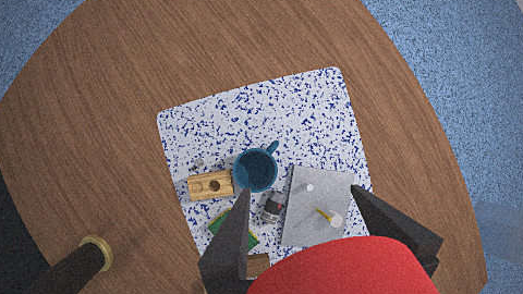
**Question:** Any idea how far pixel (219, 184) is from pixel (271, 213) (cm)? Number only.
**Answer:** 11.1

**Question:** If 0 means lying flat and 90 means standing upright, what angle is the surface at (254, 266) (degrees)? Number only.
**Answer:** 0

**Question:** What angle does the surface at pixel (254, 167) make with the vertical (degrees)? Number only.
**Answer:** 90

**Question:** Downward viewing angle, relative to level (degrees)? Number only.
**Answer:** 85

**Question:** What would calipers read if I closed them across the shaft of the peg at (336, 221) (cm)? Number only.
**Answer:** 2.6

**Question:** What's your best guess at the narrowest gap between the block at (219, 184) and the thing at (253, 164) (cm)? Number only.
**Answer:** 0.7

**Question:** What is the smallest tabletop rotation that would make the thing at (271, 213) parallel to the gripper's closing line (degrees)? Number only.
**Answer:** 67

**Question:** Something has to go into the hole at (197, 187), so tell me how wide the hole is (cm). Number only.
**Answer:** 2.1

